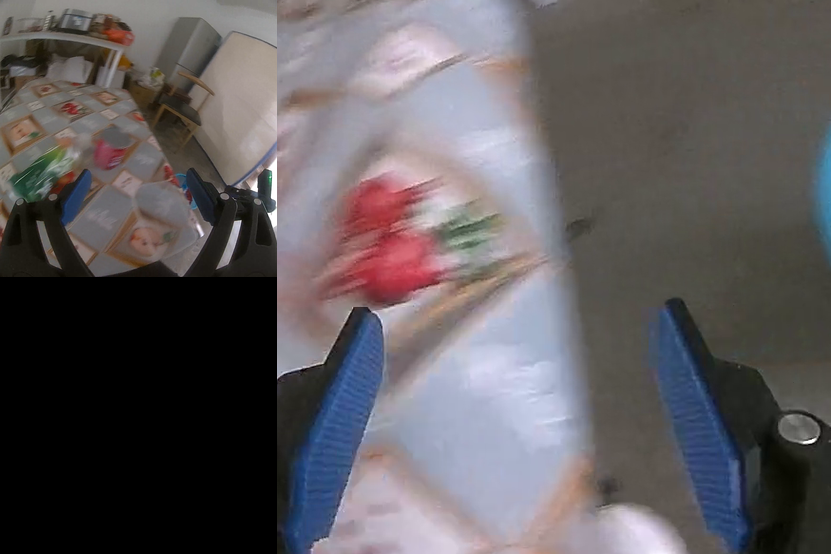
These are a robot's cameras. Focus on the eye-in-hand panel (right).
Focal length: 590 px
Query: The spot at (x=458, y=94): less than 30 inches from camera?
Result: yes
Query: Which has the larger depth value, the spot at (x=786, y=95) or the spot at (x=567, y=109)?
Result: spot at (x=567, y=109)
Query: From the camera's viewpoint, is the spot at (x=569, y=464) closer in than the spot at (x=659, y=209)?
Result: yes
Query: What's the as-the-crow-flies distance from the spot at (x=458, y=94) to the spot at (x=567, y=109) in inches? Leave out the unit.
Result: 26.1
